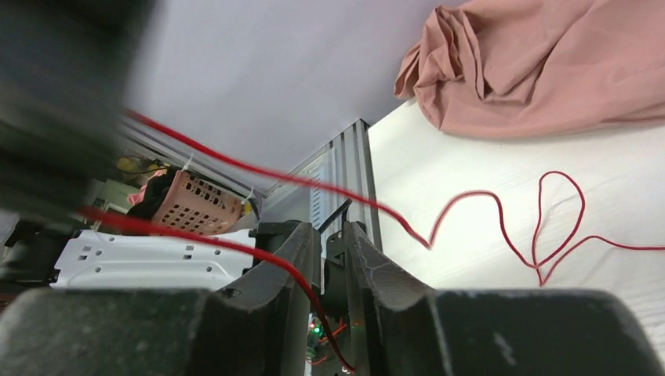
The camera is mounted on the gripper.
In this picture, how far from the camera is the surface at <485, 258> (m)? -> ~0.328 m
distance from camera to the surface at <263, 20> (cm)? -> ~47.7 cm
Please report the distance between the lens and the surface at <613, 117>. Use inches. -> ~10.9 in
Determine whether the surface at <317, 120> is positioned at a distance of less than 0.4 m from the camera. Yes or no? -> No
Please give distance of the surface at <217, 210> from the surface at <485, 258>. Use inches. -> ~23.4 in
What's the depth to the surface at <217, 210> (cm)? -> ~76.3 cm
